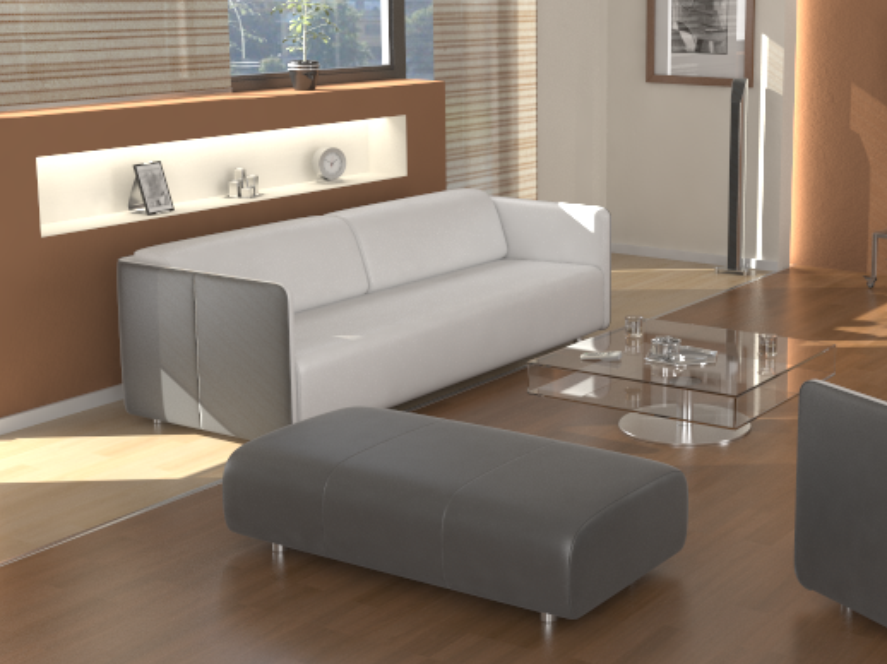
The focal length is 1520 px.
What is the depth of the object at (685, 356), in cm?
591.7
